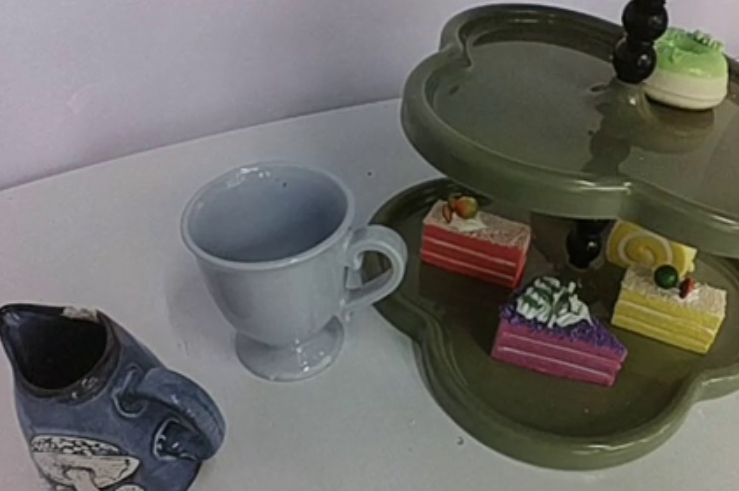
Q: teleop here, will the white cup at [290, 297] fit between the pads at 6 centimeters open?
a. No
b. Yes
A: a. No
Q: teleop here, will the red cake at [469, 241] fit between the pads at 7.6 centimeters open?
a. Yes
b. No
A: a. Yes
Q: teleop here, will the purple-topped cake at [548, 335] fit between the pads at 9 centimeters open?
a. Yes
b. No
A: a. Yes
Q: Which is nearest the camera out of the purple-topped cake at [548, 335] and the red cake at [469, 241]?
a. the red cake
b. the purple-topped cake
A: b. the purple-topped cake
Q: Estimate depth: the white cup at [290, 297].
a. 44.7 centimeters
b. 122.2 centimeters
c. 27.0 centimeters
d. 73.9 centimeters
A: c. 27.0 centimeters
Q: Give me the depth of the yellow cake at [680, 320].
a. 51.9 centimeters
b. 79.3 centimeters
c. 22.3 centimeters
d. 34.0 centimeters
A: d. 34.0 centimeters
